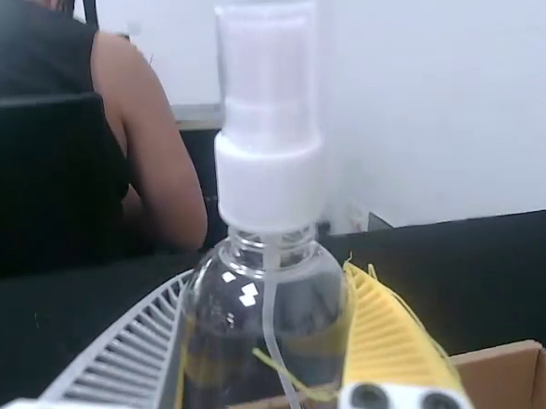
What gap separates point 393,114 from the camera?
1.217 metres

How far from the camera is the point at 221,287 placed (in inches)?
4.01

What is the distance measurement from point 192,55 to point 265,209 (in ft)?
5.292

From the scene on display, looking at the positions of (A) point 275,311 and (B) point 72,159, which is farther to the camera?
(B) point 72,159

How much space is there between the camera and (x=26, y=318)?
1.030 ft

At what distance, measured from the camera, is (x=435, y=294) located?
0.352 meters

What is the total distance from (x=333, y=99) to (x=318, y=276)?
4.962 feet

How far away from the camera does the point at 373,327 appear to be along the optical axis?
0.330 feet

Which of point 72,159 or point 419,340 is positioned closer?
point 419,340

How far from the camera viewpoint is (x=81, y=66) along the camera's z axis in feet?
1.714

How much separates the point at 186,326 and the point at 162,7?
1633 mm

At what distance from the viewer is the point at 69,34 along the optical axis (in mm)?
524

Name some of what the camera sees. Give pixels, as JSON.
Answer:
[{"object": "clear bottle", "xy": [260, 324]}]

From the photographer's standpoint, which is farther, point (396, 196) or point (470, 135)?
point (396, 196)

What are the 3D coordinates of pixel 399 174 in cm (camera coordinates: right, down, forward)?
(36.5, -8.7, 123.0)

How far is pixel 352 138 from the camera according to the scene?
4.774ft

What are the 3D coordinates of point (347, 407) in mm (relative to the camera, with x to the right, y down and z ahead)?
(13, 35, 74)

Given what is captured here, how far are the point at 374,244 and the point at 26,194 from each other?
391mm
